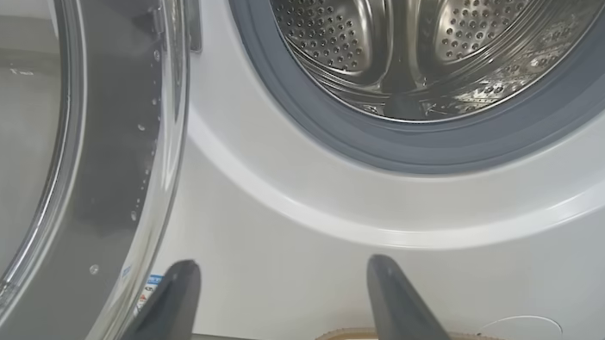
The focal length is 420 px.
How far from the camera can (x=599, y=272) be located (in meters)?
0.43

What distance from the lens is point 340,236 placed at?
414 millimetres

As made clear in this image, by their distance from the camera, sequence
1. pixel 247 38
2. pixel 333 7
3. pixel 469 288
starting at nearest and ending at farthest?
pixel 247 38 → pixel 469 288 → pixel 333 7

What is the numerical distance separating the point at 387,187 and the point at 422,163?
3.9 centimetres

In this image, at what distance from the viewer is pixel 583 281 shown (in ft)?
1.43

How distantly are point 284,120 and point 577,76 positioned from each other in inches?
9.54

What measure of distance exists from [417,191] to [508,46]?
0.32 meters

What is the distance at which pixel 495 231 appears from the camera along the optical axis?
41.1 centimetres

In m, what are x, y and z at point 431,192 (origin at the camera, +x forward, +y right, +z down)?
(0.402, 0.119, 0.022)

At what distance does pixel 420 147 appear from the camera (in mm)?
376

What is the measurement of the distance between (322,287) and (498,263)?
181mm

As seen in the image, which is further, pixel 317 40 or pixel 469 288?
pixel 317 40

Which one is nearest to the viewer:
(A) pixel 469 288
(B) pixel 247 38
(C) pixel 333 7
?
(B) pixel 247 38

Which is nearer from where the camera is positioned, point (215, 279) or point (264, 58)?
point (264, 58)

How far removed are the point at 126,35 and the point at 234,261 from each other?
0.27m

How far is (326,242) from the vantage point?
41.8cm

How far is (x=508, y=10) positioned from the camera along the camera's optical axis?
588 millimetres

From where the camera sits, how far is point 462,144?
37.4 cm

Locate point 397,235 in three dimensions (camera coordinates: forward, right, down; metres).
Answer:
(0.422, 0.093, 0.066)

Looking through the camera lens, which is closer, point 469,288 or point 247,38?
point 247,38

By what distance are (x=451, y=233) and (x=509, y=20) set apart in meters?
0.34

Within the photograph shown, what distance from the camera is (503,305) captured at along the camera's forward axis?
46.3cm

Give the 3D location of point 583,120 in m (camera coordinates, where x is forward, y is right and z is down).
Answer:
(0.354, 0.229, -0.040)
